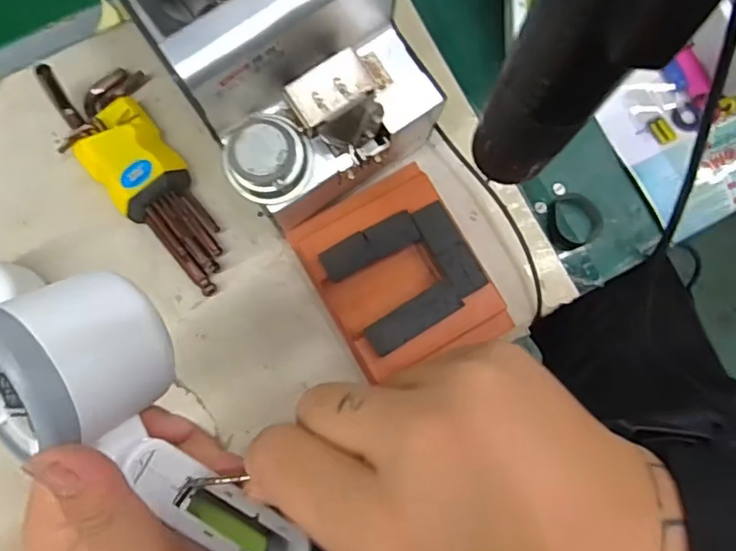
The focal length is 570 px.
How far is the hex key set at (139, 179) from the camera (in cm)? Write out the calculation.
Opposite edges: (102, 77), (208, 296)
Actual span: about 16.5 cm
Span in pixels = sqrt((208 - 102)^2 + (296 - 77)^2) = 243 px
Distance = focal length * actual span / span in pixels = 570 * 16.5 / 243 = 38.7 cm
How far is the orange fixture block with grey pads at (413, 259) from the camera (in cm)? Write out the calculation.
Opposite edges: (352, 194), (442, 351)
Actual span: about 11.8 cm
Span in pixels = sqrt((442 - 352)^2 + (351 - 194)^2) = 181 px
Distance = focal length * actual span / span in pixels = 570 * 11.8 / 181 = 37.2 cm
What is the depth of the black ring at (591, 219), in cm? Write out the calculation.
Opposite edges: (572, 192), (572, 250)
Actual span: about 4.0 cm
Span in pixels = 250 - 192 = 58 px
Distance = focal length * actual span / span in pixels = 570 * 4.0 / 58 = 39.3 cm
